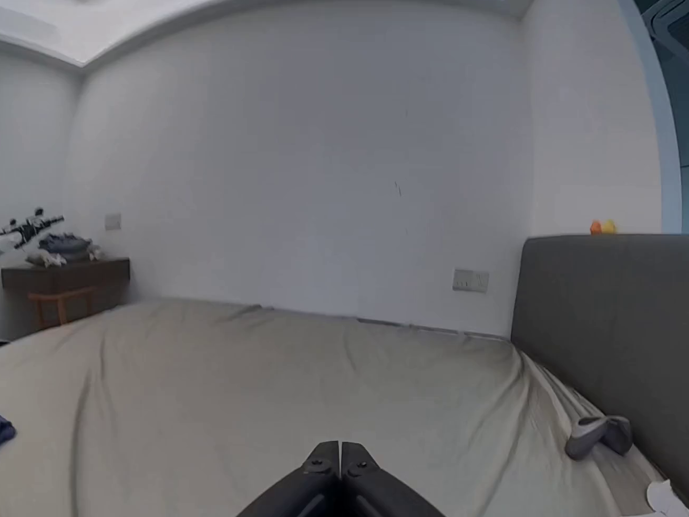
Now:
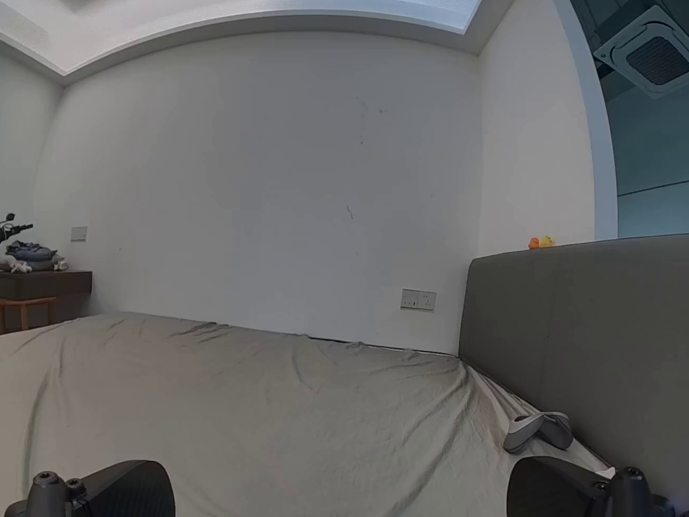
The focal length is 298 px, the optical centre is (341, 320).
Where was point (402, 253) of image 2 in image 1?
[454, 232]
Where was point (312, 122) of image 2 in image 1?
[352, 95]
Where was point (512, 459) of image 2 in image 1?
[575, 466]
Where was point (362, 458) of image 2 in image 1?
[429, 467]
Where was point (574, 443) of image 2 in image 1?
[632, 448]
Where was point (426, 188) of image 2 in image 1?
[477, 162]
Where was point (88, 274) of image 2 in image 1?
[126, 261]
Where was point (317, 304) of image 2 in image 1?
[366, 286]
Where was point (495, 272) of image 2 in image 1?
[552, 256]
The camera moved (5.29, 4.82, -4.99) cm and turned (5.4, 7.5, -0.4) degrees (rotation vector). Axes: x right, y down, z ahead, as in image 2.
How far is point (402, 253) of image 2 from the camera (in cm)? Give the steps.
Match in image 1: (454, 232)
Lens distortion: too large to triangulate
Estimated depth ≈ 144.3 cm
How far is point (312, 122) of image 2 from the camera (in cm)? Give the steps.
Match in image 1: (352, 95)
Lens distortion: too large to triangulate
Estimated depth ≈ 135.3 cm
